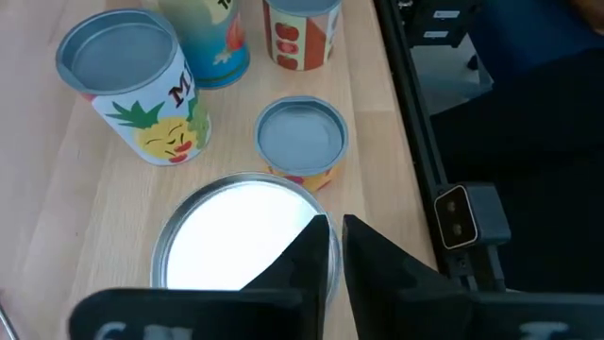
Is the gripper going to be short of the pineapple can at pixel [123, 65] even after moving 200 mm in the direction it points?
Nope
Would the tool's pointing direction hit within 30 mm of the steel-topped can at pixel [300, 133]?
Yep
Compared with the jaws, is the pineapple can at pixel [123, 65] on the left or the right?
Left
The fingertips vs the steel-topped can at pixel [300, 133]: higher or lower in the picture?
Lower
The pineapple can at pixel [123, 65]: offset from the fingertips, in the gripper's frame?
Left: 114 mm, then up: 54 mm, then forward: 85 mm
